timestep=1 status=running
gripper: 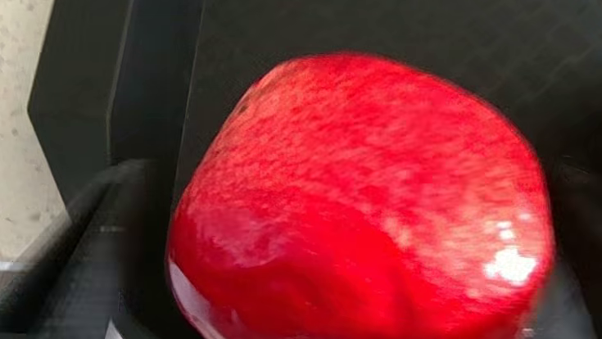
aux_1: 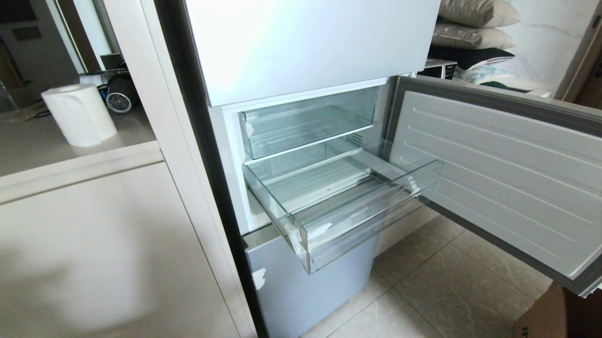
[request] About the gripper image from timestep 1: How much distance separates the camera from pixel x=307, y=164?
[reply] About 9.0 cm
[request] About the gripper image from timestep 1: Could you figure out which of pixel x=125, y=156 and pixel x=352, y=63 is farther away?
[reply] Pixel x=125, y=156
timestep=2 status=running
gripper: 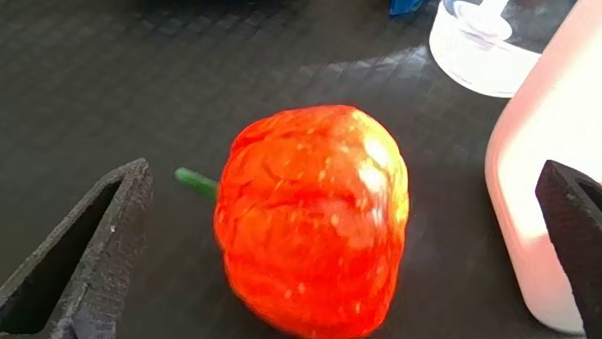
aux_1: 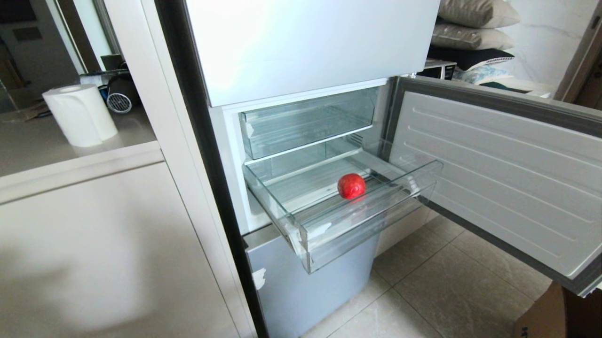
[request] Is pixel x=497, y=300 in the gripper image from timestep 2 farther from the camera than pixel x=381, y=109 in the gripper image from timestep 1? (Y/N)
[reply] Y
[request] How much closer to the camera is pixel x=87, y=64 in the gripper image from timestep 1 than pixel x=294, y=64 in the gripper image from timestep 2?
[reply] 12.3 cm
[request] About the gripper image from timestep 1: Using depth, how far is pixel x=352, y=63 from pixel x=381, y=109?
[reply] About 1.5 cm
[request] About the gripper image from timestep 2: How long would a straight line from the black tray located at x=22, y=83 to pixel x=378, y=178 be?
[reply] About 18.7 cm
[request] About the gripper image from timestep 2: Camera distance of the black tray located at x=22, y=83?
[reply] About 25.6 cm
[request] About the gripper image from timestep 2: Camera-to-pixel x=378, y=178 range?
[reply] About 16.0 cm
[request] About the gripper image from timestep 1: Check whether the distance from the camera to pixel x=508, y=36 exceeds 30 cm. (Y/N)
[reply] N
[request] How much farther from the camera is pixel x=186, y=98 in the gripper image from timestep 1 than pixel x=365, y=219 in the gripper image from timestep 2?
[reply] 2.5 cm
